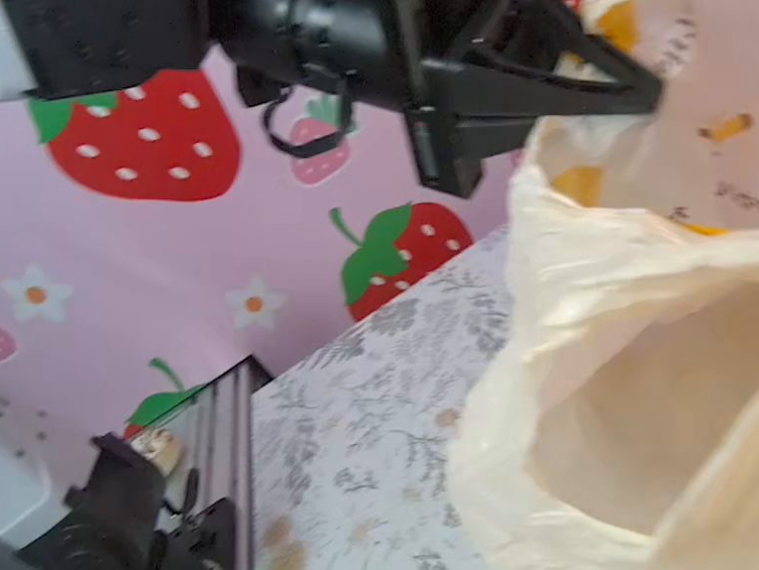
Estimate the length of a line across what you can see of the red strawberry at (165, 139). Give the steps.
Physical span ≈ 16.5 cm
Opposite edges: (57, 164), (232, 124)
Apparent span = sqrt((232 - 57)^2 + (164 - 124)^2) = 180 px
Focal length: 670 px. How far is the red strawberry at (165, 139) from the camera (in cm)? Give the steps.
Depth = focal length * physical span / apparent span = 670 * 16.5 / 180 = 61.4 cm
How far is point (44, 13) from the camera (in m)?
0.27
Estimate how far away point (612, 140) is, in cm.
26.2
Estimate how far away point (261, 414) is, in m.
0.68
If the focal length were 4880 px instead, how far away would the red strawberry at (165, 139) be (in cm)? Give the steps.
Depth = focal length * physical span / apparent span = 4880 * 16.5 / 180 = 447.3 cm
